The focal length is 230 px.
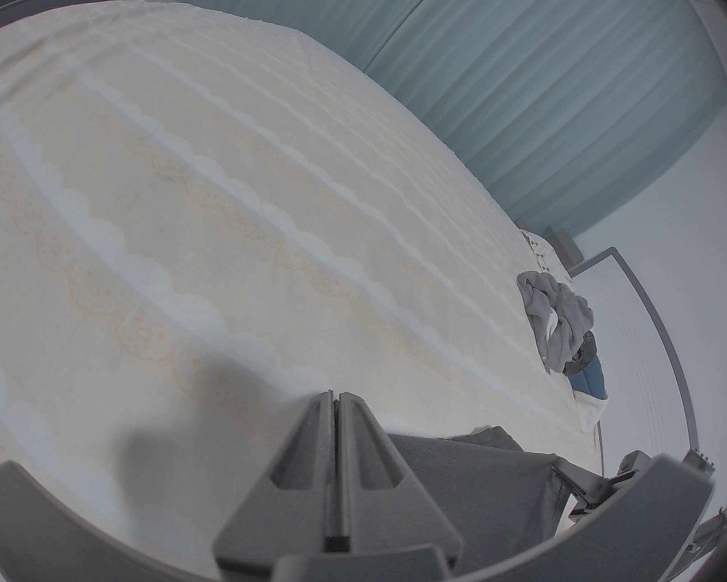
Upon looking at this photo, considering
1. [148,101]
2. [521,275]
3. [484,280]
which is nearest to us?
[148,101]

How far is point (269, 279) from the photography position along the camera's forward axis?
11.1 centimetres

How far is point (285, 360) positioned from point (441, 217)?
0.297 m

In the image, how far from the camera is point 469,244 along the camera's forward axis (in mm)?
352

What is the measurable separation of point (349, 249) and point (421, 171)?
1.009 ft

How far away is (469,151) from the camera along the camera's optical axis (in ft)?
3.904

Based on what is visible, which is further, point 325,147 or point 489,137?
point 489,137

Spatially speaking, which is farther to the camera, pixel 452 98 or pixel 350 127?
pixel 452 98

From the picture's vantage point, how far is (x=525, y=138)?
1.038 meters

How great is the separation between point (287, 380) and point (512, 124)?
5.179ft

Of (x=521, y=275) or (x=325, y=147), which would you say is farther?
(x=521, y=275)

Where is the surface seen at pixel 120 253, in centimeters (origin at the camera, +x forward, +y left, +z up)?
(6.7, 10.2, 1.5)

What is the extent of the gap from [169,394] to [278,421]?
4.4 centimetres

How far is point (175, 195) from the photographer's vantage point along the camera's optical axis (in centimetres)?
9.3

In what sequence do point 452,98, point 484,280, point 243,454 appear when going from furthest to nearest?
point 452,98 → point 484,280 → point 243,454

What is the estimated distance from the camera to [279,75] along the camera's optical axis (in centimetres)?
23.7

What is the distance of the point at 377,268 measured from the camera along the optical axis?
6.73 inches

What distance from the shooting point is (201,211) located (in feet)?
0.329

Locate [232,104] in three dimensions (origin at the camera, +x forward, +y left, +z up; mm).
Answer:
(150, 112, 165)

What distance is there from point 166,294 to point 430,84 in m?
1.497

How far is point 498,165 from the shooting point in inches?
47.20

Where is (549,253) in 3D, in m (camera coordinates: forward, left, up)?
(0.998, -0.922, 0.170)

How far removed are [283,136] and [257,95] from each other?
7.7cm
